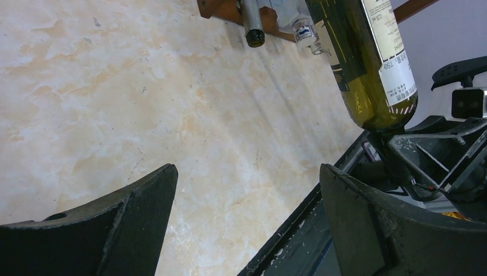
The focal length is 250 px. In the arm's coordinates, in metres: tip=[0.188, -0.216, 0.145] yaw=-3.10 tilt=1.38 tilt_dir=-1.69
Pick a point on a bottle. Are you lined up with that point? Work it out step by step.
Bottle: pixel (355, 24)
Going straight down, the gripper lands at: (163, 204)
Gap right in the image ≈ 0.102 m
Gap up in the image ≈ 0.160 m
Image right, in the arm's axes = (cos(yaw), sin(yaw)) = (cos(-3.10), sin(-3.10)) = (-0.999, -0.042)
Image up, in the arm's axes = (-sin(yaw), cos(yaw)) = (0.042, -0.999)
Move = gap right * image right + gap up * image up = 0.102 * (-0.999, -0.042) + 0.160 * (0.042, -0.999) = (-0.095, -0.164) m
Target = tip + move = (0.188, -0.216) + (-0.095, -0.164) = (0.093, -0.380) m
Distance to move = sqrt((-0.095)^2 + (-0.164)^2) = 0.190 m
Lined up (within 0.02 m)? 0.190 >= 0.02, so no
